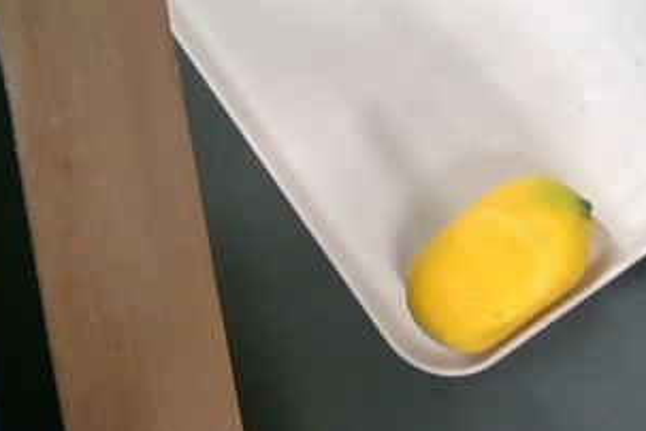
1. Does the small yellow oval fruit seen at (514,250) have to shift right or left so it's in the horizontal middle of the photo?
Left.
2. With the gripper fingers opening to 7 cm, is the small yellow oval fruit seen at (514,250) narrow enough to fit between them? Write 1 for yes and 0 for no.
1
